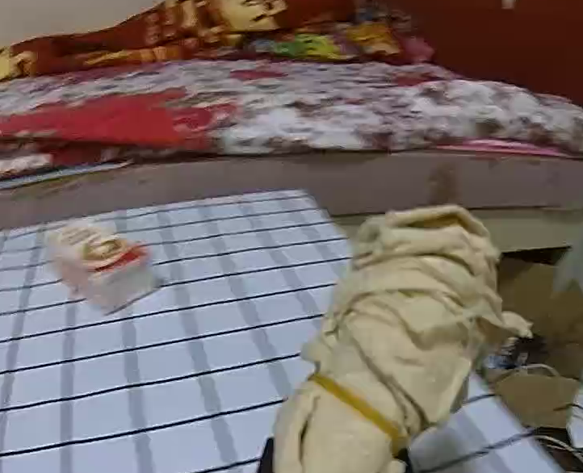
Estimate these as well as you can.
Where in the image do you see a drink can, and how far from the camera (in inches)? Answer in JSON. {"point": null, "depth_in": null}
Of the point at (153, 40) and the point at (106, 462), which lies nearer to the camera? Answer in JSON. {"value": "point at (106, 462)"}
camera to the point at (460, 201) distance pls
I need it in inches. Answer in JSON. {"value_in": 31.1}
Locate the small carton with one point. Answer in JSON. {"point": [99, 262]}
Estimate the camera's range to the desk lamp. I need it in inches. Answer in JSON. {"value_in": null}
